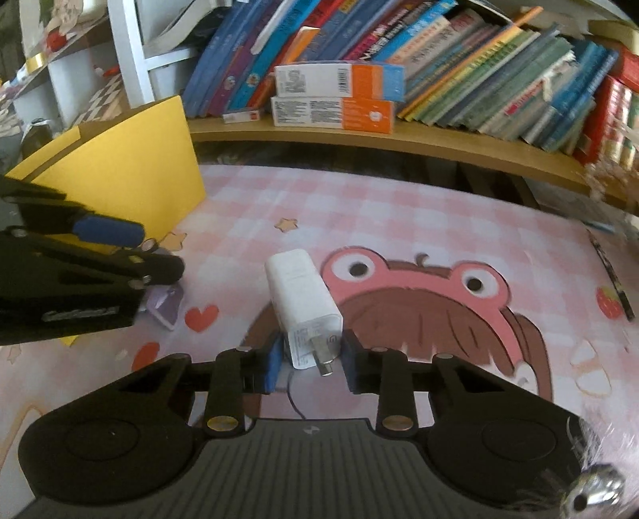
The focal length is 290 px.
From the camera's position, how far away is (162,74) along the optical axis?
1.181 feet

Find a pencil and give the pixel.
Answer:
[611, 275]

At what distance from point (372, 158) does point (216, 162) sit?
0.260 meters

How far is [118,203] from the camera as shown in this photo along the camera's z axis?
20.4 centimetres

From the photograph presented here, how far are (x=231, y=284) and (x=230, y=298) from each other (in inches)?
0.55

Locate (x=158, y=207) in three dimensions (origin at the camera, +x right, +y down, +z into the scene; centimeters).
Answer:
(-14.0, -5.4, 24.9)

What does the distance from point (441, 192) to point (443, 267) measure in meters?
0.114

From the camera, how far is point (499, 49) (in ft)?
0.727

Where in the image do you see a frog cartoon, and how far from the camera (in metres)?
[419, 279], 0.201 metres

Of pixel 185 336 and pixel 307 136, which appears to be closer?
pixel 185 336

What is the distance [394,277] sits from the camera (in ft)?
0.673

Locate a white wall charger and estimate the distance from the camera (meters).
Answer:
(304,295), 0.130 meters

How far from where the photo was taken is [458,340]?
0.163 meters

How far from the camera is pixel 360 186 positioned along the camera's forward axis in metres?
0.298

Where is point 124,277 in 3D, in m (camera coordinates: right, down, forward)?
(-0.077, 0.005, 0.108)

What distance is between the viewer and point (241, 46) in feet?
1.083

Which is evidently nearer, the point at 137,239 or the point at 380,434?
the point at 380,434

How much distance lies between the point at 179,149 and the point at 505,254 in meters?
0.310

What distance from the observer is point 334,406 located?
5.64 inches

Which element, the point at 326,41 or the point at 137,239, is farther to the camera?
the point at 326,41
